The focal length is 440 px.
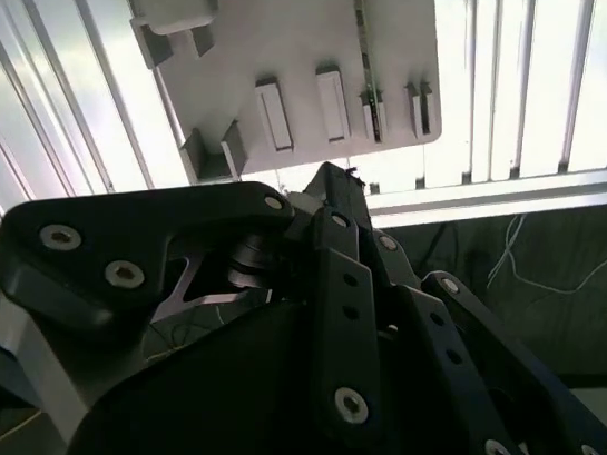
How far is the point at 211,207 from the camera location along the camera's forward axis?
99mm

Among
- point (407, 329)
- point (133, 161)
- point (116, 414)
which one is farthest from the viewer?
point (133, 161)

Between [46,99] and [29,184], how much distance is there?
0.296 ft

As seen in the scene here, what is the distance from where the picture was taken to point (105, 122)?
1.211 ft

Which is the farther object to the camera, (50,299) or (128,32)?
(128,32)

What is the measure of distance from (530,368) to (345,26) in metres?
0.28

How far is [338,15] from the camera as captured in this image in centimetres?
30.6

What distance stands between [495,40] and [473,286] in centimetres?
132.5

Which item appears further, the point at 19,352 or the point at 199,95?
the point at 199,95

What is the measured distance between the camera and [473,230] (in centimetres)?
139.5

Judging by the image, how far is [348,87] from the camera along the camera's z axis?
33.3 centimetres

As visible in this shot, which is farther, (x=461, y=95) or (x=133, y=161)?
(x=133, y=161)

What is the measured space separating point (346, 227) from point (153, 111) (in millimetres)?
294

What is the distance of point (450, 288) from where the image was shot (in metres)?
0.12

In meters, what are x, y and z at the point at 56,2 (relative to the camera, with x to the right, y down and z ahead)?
(-0.182, -0.166, 0.318)

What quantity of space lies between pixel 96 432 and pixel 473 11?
34.4 centimetres

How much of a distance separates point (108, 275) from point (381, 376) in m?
0.05

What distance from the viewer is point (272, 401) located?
68 mm

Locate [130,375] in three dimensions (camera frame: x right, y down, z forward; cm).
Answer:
(-2.7, 2.3, 7.0)

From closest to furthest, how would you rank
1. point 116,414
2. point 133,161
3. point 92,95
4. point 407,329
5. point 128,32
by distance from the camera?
point 116,414, point 407,329, point 128,32, point 92,95, point 133,161

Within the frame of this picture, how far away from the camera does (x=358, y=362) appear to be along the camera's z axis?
2.85 inches

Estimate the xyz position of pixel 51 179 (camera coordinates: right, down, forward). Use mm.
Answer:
(-231, -44, 402)

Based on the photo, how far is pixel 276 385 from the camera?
7.1 centimetres
